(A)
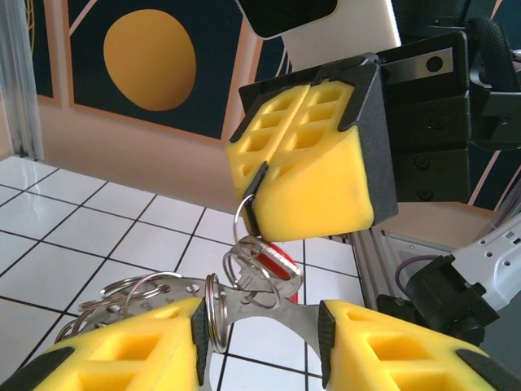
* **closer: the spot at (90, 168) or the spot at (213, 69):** The spot at (213, 69).
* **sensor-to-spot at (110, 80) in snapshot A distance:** 624 mm.
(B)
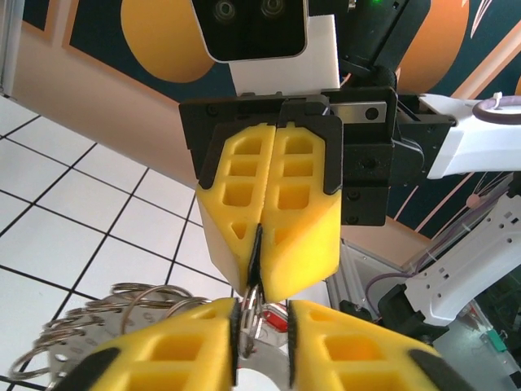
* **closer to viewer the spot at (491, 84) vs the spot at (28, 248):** The spot at (28, 248).
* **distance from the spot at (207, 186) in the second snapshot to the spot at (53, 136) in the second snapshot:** 544 mm.
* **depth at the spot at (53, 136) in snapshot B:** 538 mm.
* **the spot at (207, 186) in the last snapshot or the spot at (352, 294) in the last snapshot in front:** The spot at (207, 186) in the last snapshot.
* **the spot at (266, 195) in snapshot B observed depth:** 109 mm.
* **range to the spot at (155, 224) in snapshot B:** 513 mm.
